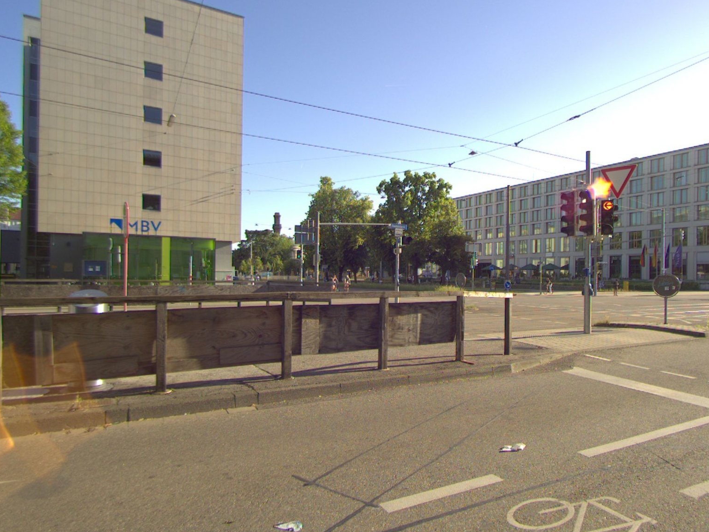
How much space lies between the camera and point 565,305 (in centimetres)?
2122

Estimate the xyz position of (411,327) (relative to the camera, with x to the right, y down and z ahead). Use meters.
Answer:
(0.87, 0.88, 6.83)

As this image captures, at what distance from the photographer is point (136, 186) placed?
119 ft

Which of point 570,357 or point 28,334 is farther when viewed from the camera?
point 570,357

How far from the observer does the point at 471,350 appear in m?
8.11

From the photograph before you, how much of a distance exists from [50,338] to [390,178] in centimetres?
6168

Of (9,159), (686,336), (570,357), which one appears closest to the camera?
(570,357)

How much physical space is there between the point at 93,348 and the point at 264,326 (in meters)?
1.80

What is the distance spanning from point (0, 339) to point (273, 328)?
2672mm

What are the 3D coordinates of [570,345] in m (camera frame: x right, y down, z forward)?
(4.31, 1.52, 8.88)

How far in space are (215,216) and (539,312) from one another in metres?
29.5

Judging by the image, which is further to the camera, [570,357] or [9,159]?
[9,159]

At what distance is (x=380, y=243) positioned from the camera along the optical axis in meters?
71.3

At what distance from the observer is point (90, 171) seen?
3496cm

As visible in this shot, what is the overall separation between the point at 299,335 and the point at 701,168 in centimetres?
8924

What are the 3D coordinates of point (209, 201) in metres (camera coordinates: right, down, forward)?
(-11.94, -5.12, 38.76)

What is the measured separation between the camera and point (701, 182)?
7195cm

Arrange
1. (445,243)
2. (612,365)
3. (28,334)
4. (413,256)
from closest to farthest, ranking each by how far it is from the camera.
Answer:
1. (28,334)
2. (612,365)
3. (445,243)
4. (413,256)

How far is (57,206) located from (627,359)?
37.4 meters

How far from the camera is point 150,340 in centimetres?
514

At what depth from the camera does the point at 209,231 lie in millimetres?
38724

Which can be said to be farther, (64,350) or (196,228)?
(196,228)

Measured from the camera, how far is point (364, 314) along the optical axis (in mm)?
6354
